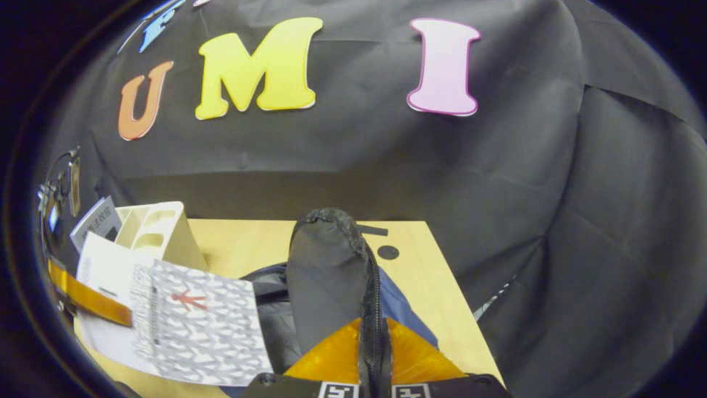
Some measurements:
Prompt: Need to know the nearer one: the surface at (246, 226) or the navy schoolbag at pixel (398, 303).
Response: navy schoolbag at pixel (398, 303)

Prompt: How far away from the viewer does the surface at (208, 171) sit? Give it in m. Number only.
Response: 0.635

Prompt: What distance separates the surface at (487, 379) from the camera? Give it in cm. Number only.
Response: 5.0

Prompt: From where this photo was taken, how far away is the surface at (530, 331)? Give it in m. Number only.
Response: 0.588

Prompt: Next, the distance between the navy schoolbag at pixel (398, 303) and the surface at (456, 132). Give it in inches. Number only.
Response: 19.2

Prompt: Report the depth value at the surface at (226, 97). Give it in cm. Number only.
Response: 53.7

